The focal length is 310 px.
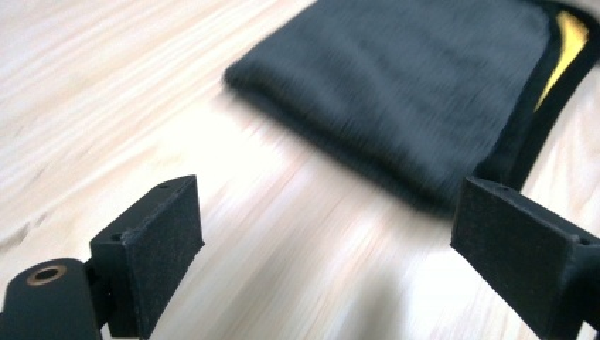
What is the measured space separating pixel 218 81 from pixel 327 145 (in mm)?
79

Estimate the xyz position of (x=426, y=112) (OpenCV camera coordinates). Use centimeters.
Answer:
(6.9, -3.2, 16.8)

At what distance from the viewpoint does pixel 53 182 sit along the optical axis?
0.145 metres

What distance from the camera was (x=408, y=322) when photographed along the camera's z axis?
4.69 inches

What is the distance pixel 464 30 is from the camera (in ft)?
0.653

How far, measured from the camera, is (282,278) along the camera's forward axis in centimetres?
12.6

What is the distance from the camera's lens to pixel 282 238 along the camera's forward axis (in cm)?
13.5

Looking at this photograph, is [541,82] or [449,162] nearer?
[449,162]

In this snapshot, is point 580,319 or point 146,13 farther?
point 146,13

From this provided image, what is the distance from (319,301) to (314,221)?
0.111 feet

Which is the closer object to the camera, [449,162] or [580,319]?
[580,319]

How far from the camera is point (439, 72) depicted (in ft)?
0.597

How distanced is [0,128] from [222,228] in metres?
0.135

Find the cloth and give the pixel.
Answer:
(418, 91)

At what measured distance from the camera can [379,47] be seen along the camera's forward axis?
0.189 m

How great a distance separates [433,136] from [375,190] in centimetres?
4.3

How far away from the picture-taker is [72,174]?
14.8cm

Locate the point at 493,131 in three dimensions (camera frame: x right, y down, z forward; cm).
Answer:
(10.3, -2.1, 16.3)
